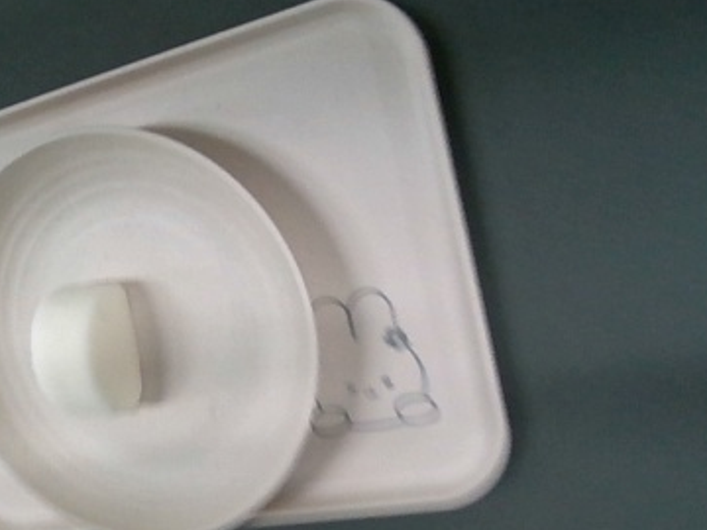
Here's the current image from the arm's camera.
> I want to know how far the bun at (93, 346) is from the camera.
14 inches
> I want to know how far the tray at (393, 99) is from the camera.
12 inches
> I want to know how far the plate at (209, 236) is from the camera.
13 inches
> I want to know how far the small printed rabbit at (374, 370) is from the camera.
13 inches
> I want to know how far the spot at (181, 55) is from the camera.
13 inches
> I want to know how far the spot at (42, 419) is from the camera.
15 inches
